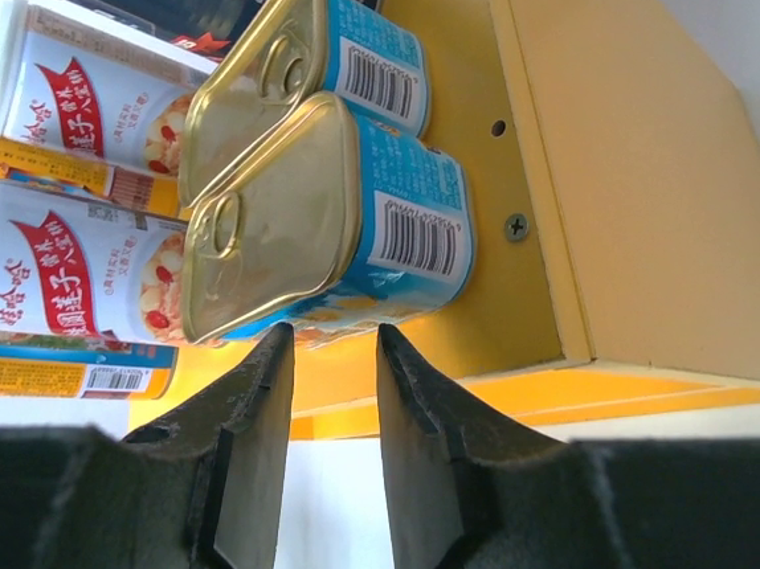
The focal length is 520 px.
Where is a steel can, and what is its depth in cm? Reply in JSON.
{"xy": [346, 246], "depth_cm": 11.7}
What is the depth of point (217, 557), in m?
0.060
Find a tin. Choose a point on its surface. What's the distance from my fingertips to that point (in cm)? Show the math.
Where the fingertips would meet: at (334, 332), depth ≈ 14.9 cm
Tin: at (76, 89), depth ≈ 23.5 cm
Ahead = object depth - fingertip depth = 23.5 - 14.9 = 8.6 cm
Right of the fingertips ≈ -11.9 cm
Down from the fingertips ≈ -10.1 cm
Straight-line distance = √(ahead² + right² + down²) = √(8.6² + (-11.9)² + (-10.1)²) = 17.8 cm
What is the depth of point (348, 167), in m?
0.121
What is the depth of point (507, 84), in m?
0.149
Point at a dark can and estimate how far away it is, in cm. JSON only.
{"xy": [196, 3], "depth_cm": 17.9}
